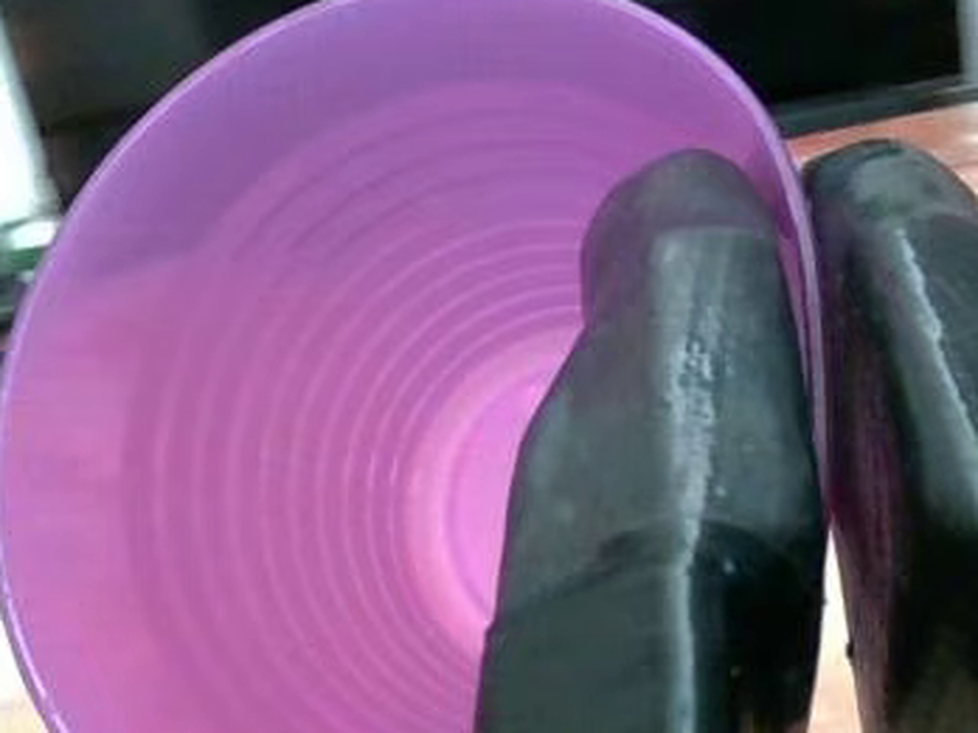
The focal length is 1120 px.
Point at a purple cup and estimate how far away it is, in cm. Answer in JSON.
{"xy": [302, 315], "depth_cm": 13.0}
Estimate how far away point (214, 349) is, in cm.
12.3
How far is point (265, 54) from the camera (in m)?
0.109
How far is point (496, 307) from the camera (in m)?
0.142
